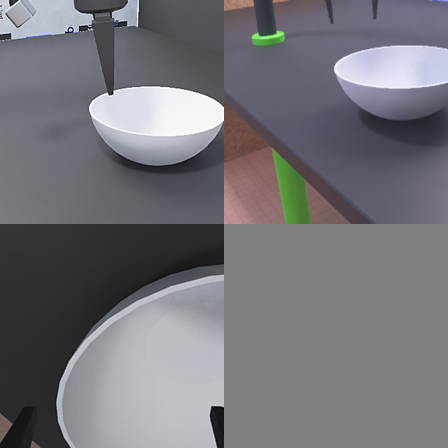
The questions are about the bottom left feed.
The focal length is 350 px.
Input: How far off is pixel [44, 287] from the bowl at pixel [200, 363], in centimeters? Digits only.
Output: 13
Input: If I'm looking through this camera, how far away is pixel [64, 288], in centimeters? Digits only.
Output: 23
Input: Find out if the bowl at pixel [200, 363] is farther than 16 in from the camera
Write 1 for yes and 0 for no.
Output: 0
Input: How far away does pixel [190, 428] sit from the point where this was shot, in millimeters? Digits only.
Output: 280
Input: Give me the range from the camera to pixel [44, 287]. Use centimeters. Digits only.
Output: 23
